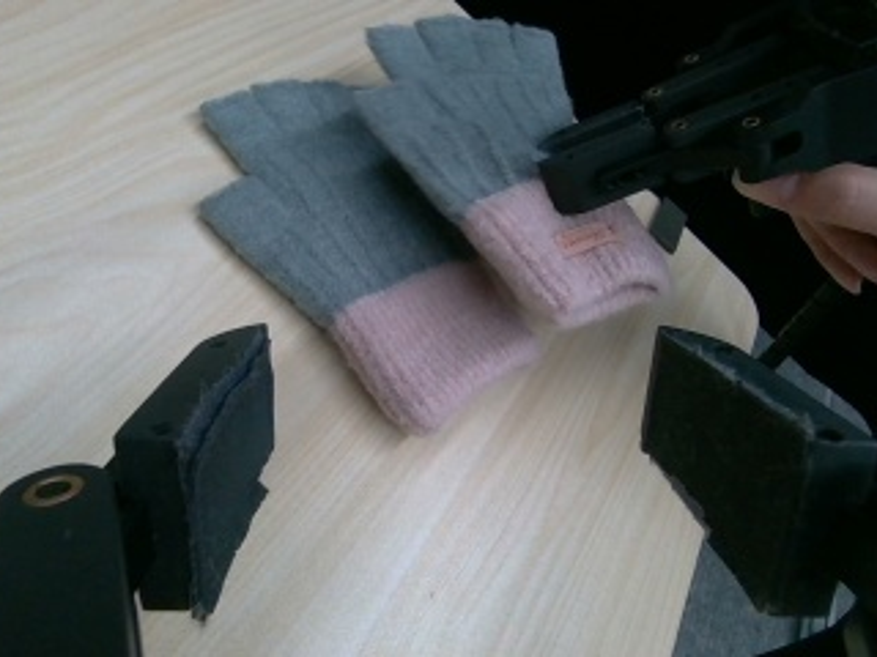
(1) Determine the physical width of the pink knit at <434, 338>. In cm, please. Roughly is fine. Leave out the unit.
Solution: 5
(2) How far from the camera would you say the glove at <324, 217> is? In cm, please. Roughly is fine. Leave out the unit.
Solution: 23
(3) Depth reading at the pink knit at <434, 338>? In cm, please. Roughly is fine. Leave out the unit.
Solution: 22
(4) how far apart the glove at <324, 217> and the pink knit at <434, 338>
In cm, please. Roughly is fine. Leave out the unit.
Solution: 6
